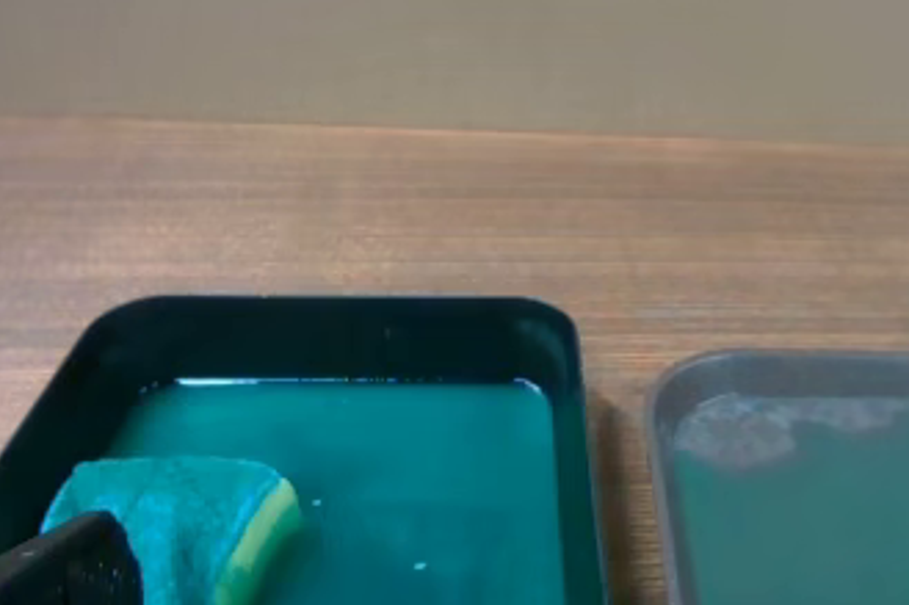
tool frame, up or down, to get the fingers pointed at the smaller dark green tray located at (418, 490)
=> down
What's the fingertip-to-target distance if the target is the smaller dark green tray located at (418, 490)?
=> 24.4cm
